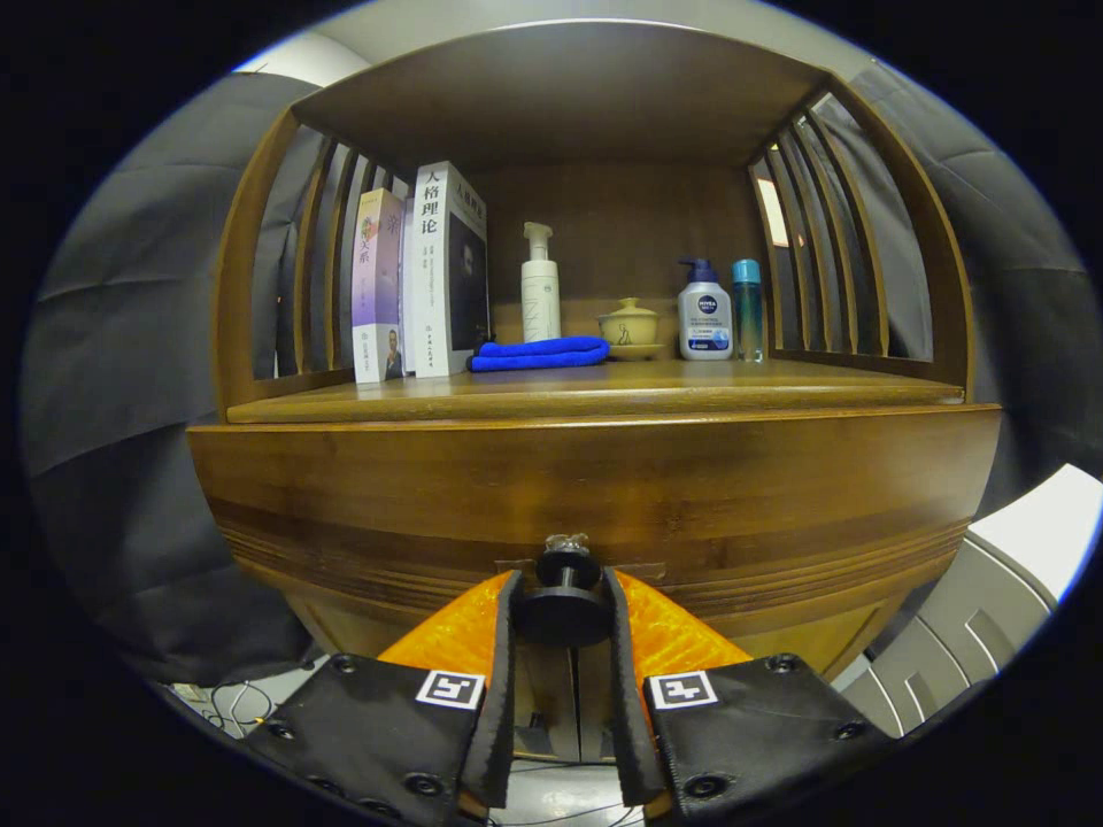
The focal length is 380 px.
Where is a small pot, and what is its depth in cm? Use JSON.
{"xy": [631, 325], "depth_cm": 40.3}
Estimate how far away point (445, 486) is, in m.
0.16
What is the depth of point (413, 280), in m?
0.31
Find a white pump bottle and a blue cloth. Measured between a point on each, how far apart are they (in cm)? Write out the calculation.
White pump bottle: pixel (539, 271), depth ≈ 39.0 cm
Blue cloth: pixel (569, 352), depth ≈ 35.8 cm
Difference in the image plane ≈ 12.3 cm
Depth difference = 39.0 - 35.8 = 3.2 cm
Straight-line distance = √(difference in the image plane² + depth difference²) = √(12.3² + 3.2²) = 12.7 cm
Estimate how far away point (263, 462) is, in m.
0.18
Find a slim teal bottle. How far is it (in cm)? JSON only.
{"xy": [742, 271], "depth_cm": 37.8}
